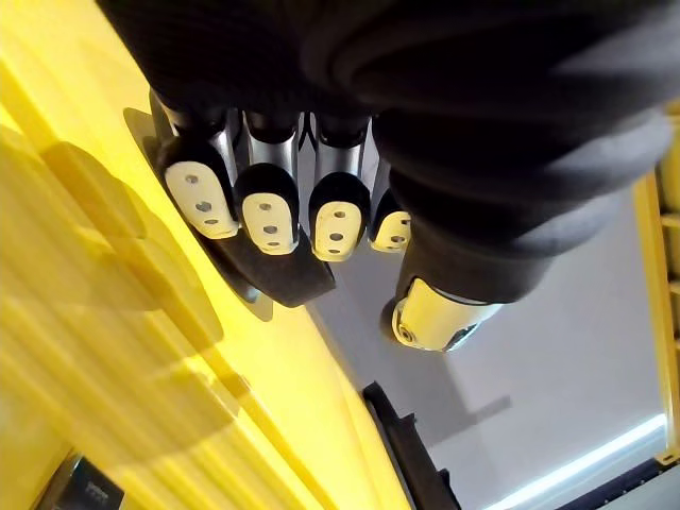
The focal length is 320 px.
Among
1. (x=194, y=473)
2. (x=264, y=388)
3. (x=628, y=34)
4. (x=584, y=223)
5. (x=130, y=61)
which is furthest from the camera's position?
(x=130, y=61)

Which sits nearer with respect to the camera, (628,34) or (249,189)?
(628,34)

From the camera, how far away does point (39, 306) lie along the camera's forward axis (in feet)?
0.24

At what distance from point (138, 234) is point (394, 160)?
0.266 feet

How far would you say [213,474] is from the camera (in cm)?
9.2

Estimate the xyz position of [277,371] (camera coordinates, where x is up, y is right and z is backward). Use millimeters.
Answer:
(-48, -31, -146)

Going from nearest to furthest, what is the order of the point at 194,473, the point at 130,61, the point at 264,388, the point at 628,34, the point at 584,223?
the point at 628,34 < the point at 584,223 < the point at 194,473 < the point at 264,388 < the point at 130,61

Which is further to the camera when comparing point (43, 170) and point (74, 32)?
point (74, 32)

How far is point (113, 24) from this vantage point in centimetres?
6.4

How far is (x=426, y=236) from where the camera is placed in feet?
0.26

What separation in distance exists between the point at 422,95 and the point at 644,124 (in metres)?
0.04

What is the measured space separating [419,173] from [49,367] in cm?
9.7

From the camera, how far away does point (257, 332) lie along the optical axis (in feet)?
0.52

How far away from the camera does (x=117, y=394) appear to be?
85 mm

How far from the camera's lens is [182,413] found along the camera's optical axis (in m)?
0.09

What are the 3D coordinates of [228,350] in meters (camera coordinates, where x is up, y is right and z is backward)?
(-0.027, -0.038, -0.105)

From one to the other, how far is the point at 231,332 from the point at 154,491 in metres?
0.05

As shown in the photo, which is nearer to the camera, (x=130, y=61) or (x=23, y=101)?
(x=23, y=101)

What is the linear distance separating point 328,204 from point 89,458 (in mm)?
95

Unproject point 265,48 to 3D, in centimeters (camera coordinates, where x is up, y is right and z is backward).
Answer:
(4.2, -1.6, -6.2)

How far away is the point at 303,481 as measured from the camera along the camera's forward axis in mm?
117

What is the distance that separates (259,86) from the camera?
0.234 ft
